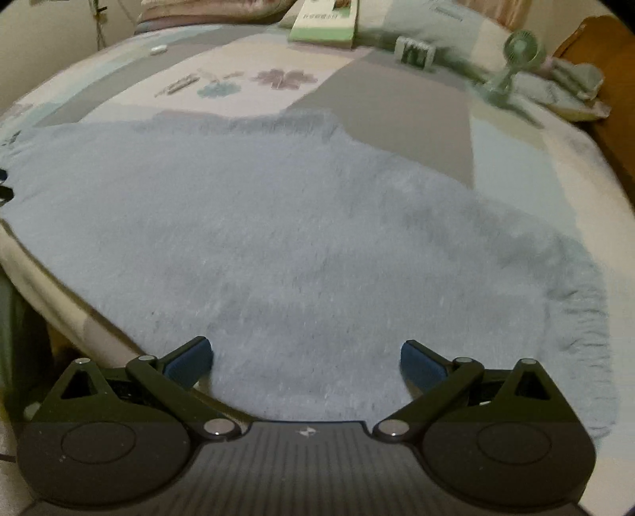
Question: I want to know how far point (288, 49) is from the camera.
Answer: approximately 53.1 cm

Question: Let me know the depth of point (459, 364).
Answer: approximately 8.8 cm

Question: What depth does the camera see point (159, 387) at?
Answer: approximately 7.1 cm

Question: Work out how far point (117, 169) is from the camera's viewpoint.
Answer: approximately 25.6 cm

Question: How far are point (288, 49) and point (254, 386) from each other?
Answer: approximately 68.8 cm

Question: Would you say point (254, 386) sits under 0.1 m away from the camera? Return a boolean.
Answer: false

